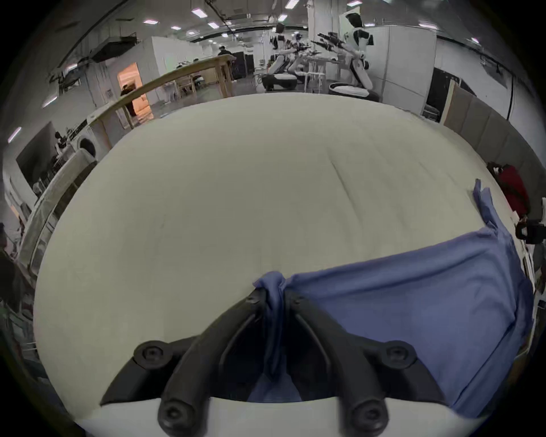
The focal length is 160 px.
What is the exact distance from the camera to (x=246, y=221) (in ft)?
0.53

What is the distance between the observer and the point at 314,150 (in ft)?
0.78

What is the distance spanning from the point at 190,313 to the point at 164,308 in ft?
0.10

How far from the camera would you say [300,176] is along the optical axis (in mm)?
200

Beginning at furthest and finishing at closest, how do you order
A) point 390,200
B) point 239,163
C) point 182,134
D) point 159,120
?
point 159,120 > point 182,134 > point 239,163 > point 390,200

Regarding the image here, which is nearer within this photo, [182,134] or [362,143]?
[362,143]

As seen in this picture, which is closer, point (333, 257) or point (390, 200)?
point (333, 257)

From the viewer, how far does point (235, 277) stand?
0.13m

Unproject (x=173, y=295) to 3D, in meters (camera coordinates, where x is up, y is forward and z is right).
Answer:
(-0.070, 0.119, -0.091)

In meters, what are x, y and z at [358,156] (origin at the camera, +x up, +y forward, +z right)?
(0.102, 0.228, 0.139)

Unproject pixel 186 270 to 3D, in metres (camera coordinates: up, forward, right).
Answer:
(-0.048, 0.134, -0.082)

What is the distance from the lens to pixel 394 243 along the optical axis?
13.4 cm

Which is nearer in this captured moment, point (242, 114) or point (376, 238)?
point (376, 238)

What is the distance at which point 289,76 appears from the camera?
2.34m

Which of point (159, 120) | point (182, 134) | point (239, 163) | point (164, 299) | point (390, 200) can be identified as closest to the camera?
point (164, 299)

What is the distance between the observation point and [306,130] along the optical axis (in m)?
0.29

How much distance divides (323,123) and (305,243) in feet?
1.02

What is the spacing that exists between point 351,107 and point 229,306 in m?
0.65

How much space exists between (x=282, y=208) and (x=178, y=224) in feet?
0.40

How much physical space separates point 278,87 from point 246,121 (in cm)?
318.7

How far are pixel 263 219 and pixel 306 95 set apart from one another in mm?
669

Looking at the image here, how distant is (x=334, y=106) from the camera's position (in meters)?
0.43

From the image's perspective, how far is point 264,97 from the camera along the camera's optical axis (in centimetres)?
52.4
